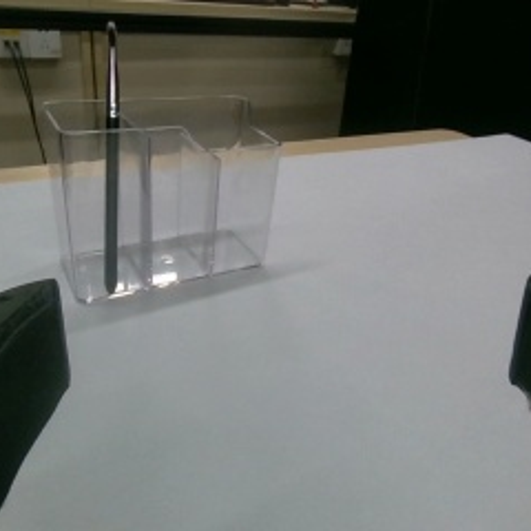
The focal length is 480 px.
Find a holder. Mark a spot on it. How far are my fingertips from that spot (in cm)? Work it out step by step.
Where the fingertips would meet: pixel (282, 297), depth ~ 11.4 cm
Holder: pixel (198, 158), depth ~ 26.4 cm
Ahead = object depth - fingertip depth = 26.4 - 11.4 = 15.0 cm
Right of the fingertips ~ -3.4 cm
Down from the fingertips ~ -6.6 cm
Distance = sqrt(ahead**2 + right**2 + down**2) = sqrt(15.0**2 + (-3.4)**2 + (-6.6)**2) = 16.7 cm
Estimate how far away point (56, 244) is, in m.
0.333
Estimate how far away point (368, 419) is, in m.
0.225
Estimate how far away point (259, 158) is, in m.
0.284
